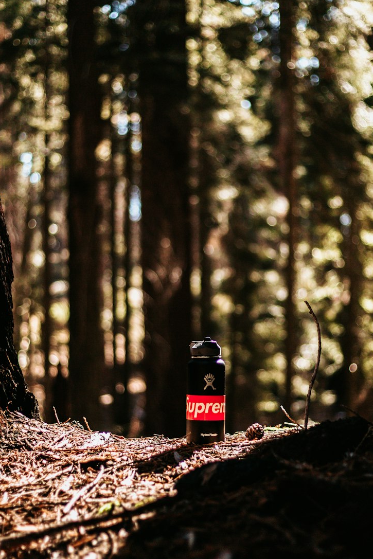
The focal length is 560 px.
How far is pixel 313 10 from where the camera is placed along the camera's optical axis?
37.4 ft

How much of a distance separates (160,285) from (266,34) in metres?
6.30

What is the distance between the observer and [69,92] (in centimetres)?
980

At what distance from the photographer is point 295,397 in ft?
64.6

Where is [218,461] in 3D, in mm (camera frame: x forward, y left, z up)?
(3079, -178, -1013)

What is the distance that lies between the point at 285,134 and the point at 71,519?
42.8ft

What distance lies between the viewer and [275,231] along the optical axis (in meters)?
20.1

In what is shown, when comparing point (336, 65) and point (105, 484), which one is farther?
point (336, 65)

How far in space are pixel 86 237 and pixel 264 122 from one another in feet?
36.9

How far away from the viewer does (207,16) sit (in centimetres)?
1383

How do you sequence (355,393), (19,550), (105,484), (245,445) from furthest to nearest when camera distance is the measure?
(355,393), (245,445), (105,484), (19,550)

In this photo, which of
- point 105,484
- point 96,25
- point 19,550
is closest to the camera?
point 19,550

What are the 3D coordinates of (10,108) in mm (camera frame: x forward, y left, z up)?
(14871, 4634, 4489)

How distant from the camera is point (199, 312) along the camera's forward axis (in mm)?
21490

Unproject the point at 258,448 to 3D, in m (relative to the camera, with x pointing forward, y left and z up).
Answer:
(3.38, -0.44, -1.04)

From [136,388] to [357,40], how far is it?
26781 millimetres

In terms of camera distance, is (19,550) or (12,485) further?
(12,485)

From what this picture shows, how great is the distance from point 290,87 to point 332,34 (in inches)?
65.0

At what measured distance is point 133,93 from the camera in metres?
13.0

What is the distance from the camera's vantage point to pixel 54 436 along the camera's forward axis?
3947 mm

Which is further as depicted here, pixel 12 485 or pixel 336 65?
pixel 336 65

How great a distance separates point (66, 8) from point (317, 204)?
865 cm

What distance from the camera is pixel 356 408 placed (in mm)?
14125
